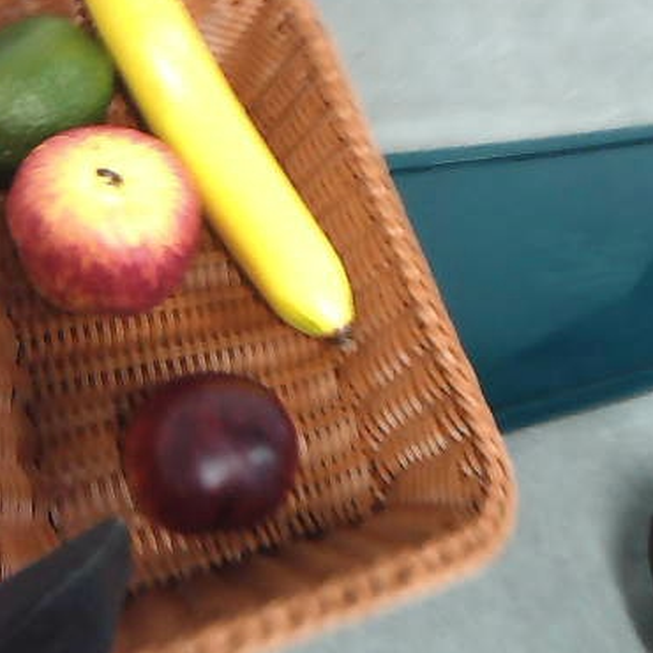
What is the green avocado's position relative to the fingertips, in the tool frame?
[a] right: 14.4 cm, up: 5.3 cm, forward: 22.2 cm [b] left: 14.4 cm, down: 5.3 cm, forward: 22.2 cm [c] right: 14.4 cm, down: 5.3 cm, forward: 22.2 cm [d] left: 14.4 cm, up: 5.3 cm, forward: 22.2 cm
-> [d]
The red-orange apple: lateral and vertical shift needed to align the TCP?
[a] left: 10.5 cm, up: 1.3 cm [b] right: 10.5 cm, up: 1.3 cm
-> [a]
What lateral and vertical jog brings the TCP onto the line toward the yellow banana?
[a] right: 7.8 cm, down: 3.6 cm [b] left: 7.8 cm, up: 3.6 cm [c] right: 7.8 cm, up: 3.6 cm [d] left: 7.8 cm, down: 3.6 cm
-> [b]
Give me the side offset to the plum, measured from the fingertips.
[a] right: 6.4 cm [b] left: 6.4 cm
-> [b]
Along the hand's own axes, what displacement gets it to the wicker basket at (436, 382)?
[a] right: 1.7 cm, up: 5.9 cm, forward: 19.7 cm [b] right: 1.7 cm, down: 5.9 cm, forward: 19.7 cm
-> [b]
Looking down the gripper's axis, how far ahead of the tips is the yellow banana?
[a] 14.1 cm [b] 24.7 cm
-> [b]
